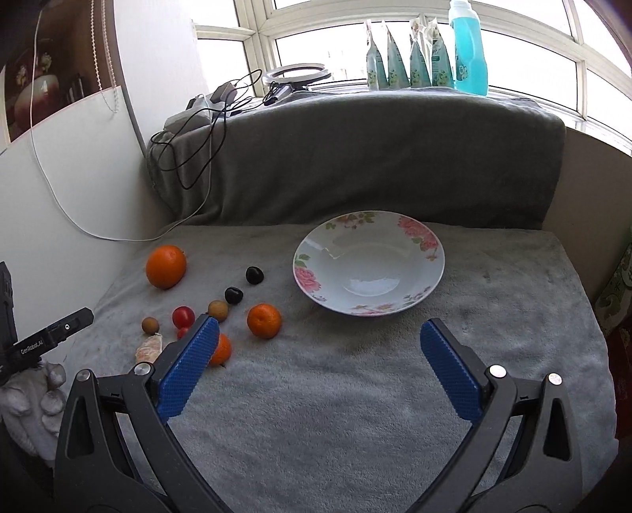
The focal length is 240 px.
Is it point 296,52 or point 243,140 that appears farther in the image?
point 296,52

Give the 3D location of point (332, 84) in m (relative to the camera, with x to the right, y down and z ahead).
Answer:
(0.062, -0.629, 0.772)

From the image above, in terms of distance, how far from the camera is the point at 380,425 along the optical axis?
6.52 inches

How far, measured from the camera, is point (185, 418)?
0.188 m

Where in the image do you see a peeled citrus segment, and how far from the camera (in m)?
(149,347), 0.235 m

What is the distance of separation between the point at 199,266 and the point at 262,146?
233 millimetres

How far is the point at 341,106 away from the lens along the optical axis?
308 millimetres

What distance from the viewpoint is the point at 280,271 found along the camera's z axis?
1.136 ft

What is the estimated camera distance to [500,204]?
0.308 m

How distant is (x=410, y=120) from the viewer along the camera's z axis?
290 millimetres

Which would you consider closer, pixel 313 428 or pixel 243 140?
pixel 313 428

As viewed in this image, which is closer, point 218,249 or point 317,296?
point 317,296

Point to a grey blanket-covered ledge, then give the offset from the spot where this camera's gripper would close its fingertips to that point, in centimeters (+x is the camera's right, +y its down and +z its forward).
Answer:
(355, 157), offset (5.9, -17.7, 22.3)

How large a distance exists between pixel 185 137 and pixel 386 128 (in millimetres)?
384

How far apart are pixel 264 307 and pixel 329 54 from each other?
42.83 inches

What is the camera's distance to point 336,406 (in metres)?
0.189

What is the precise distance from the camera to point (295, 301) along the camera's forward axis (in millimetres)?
301

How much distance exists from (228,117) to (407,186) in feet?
1.103

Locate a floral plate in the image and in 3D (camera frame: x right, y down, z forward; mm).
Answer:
[430,260], at (140, 13, 278)

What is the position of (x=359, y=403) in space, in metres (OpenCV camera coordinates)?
(0.039, 0.139, 0.187)
